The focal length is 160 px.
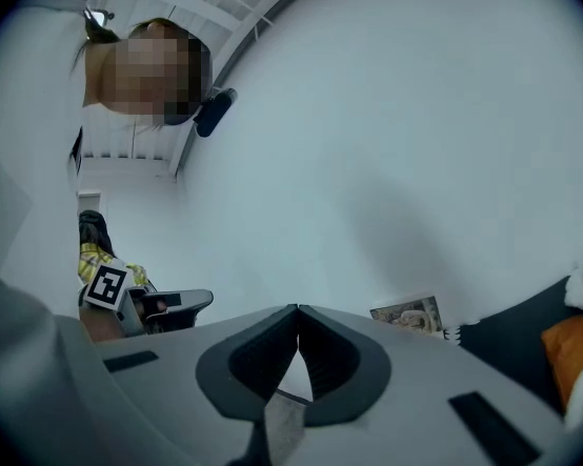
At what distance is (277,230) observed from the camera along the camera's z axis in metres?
0.780

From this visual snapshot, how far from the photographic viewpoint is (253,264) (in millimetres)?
942

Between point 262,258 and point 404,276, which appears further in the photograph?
point 262,258

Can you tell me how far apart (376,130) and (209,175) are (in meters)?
1.344

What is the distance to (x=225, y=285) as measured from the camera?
1.236 meters

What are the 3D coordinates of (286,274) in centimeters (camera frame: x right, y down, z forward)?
(-2.4, 20.0, 76.1)

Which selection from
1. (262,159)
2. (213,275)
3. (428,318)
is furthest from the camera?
(213,275)

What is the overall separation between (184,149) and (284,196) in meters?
1.992

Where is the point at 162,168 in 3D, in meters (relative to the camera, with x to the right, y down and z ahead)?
(-1.898, -0.936, 1.889)

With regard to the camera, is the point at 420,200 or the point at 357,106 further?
the point at 357,106

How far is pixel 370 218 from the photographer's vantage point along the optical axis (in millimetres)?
488

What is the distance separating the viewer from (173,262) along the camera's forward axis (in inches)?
63.96

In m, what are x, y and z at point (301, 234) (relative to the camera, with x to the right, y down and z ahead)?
(0.043, 0.004, 0.684)

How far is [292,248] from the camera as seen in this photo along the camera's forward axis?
2.382 feet

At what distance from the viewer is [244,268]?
3.303 ft

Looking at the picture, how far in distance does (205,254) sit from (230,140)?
3.511 feet

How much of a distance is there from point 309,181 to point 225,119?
3.448 feet

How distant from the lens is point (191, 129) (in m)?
1.496

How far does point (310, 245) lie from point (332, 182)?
0.877 ft

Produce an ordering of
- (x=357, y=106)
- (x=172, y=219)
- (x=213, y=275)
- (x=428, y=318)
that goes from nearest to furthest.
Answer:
(x=428, y=318) < (x=357, y=106) < (x=213, y=275) < (x=172, y=219)

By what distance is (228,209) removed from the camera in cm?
108.9

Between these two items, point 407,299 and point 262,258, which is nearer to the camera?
point 407,299

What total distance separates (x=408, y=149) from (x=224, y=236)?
3.928 feet
